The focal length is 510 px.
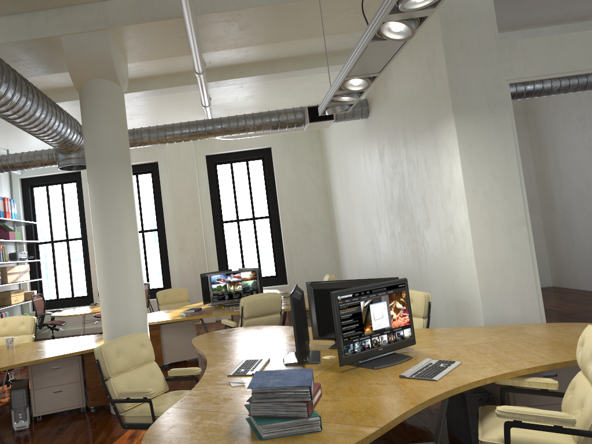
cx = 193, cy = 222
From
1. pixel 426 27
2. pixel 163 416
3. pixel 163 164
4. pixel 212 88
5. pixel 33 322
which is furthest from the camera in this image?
pixel 163 164

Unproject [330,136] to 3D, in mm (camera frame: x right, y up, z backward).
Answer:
(2939, 1844, -11013)

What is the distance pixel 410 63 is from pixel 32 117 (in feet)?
14.7

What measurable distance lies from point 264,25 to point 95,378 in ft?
14.5

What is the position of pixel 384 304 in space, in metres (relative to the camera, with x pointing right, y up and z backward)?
(1.40, -0.61, -3.74)

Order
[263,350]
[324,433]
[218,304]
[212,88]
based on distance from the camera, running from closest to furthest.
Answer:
[324,433] < [263,350] < [218,304] < [212,88]

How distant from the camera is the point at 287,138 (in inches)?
479

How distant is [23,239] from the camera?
12.6 m

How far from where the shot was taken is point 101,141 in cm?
570

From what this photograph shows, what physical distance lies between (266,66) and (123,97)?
9.90 ft

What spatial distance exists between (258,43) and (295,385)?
4.89 m

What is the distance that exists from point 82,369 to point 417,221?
14.8 ft

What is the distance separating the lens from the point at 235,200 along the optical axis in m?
12.5

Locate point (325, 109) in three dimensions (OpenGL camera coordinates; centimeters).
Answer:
(127, 109, -496)

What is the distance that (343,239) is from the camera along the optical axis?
10.9 meters

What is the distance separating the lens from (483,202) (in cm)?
508

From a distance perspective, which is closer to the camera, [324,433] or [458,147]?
[324,433]

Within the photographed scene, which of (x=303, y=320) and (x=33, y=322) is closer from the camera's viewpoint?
(x=303, y=320)

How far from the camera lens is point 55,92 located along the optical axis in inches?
322

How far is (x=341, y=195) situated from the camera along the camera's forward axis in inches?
416

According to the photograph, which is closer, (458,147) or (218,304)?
(458,147)

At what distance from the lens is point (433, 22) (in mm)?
5352

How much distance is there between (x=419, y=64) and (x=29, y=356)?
545 cm
